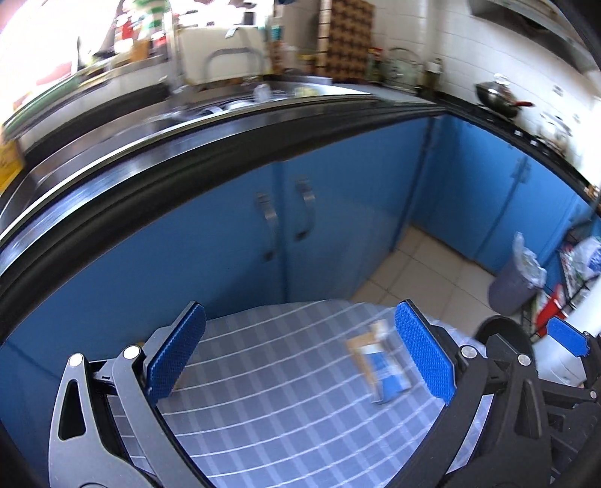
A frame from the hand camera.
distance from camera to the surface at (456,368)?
2.3 inches

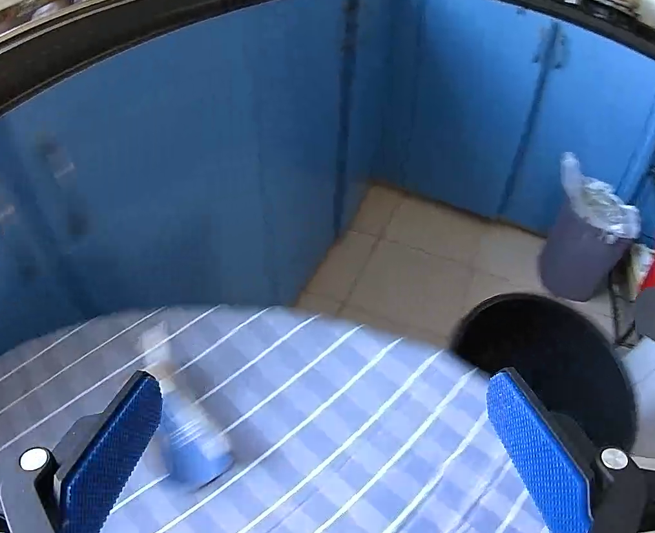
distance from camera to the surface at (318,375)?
9.4 inches

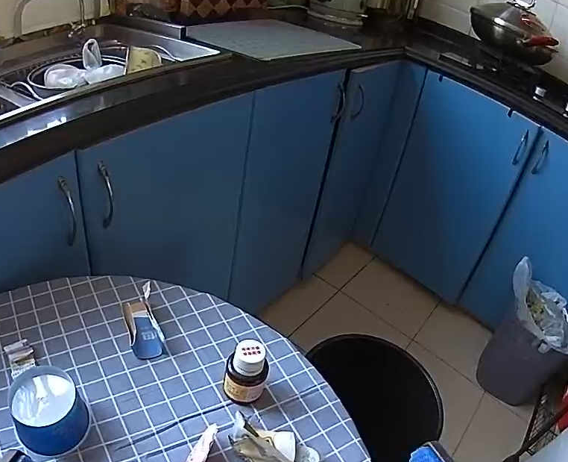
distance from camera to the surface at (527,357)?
45.9 inches

